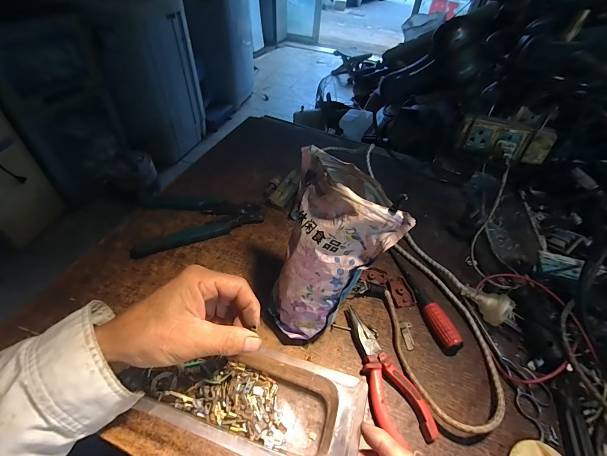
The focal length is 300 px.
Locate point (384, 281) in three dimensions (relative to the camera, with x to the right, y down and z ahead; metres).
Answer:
(0.111, 0.074, 0.410)

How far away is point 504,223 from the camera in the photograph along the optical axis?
1.636 ft

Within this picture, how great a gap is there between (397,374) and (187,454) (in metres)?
0.216

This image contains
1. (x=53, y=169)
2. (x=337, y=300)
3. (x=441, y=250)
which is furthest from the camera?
(x=53, y=169)

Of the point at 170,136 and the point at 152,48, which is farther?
the point at 170,136

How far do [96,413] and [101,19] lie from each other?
1.634 m

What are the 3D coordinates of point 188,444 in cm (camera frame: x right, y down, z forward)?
(-10.4, 19.6, 27.1)

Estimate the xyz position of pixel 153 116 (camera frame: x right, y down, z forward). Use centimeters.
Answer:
(-82.3, -61.4, 164.0)

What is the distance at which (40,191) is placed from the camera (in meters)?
1.280

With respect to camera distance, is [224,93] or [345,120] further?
[224,93]

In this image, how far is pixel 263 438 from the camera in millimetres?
274

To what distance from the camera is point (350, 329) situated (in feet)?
1.176

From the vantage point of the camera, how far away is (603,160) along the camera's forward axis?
0.520m

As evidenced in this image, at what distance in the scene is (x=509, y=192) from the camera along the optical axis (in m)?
0.507

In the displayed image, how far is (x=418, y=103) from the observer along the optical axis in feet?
6.168

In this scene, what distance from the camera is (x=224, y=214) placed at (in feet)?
1.518

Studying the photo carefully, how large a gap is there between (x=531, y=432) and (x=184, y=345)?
1.171 feet

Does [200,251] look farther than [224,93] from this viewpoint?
No

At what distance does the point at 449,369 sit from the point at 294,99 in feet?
8.997

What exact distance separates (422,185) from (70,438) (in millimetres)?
598

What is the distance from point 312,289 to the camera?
0.295m

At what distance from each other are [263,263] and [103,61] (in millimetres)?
1515

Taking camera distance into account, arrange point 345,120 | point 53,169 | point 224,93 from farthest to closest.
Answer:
point 224,93, point 345,120, point 53,169
